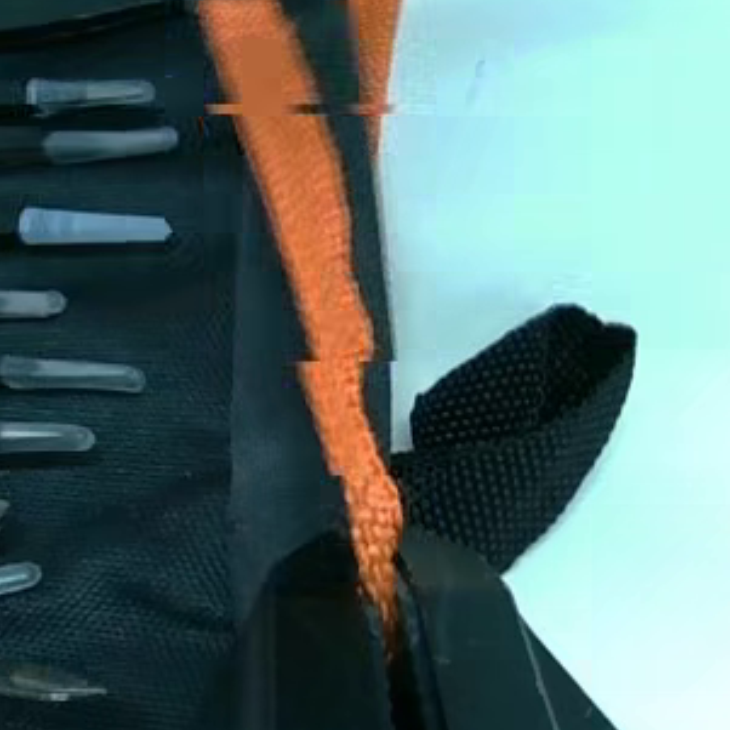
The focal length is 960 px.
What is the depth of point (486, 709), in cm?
6.6
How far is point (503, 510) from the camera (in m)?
0.114
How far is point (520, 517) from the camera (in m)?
0.115
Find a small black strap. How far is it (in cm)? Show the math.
Pixel: (525, 430)
Opposite edges: (440, 378), (593, 467)
Size in pixels = √((593 − 440)² + (467 − 378)²) = 177 px
True size ≈ 2.2 cm
Distance from the camera = focal length × true size ÷ size in pixels = 960 × 2.2 ÷ 177 = 11.9 cm
